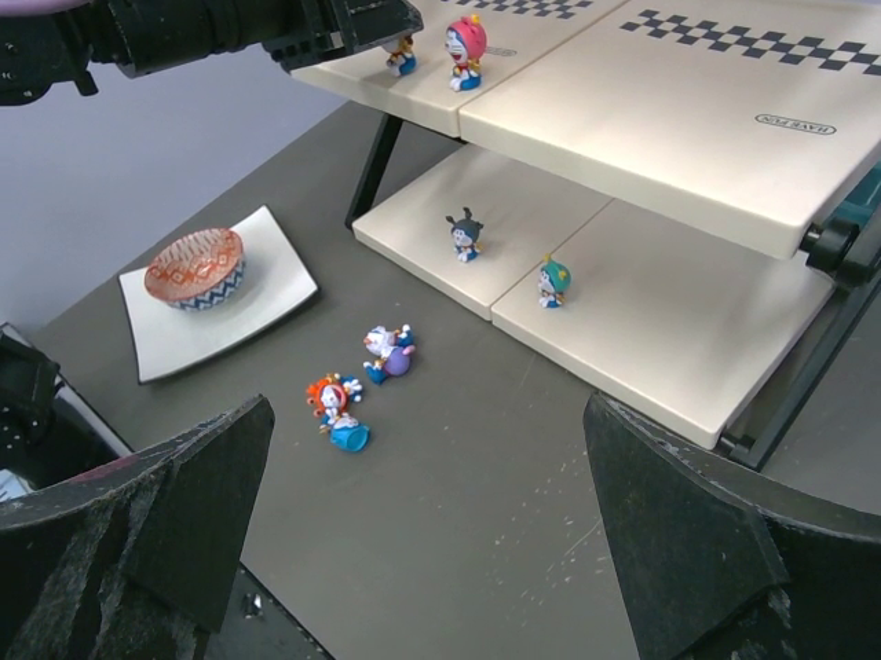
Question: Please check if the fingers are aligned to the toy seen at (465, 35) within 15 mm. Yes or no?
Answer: no

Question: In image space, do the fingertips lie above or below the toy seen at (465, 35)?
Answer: below

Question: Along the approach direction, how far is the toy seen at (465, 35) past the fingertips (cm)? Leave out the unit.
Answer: 30.6

